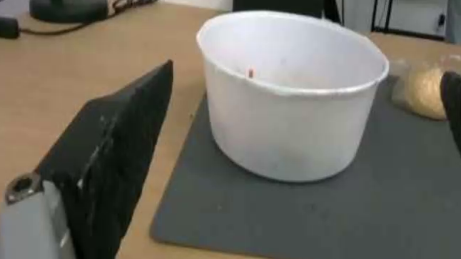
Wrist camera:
**how wide is the white round bowl at pixel column 290, row 120, more than 0.1 m?
[a] No
[b] Yes**
b

**Estimate depth: the white round bowl at pixel column 290, row 120.
[a] 0.16 m
[b] 0.08 m
[c] 0.04 m
[d] 0.34 m**
d

**Estimate depth: the black desk lamp at pixel column 56, row 4.
[a] 1.12 m
[b] 0.69 m**
b

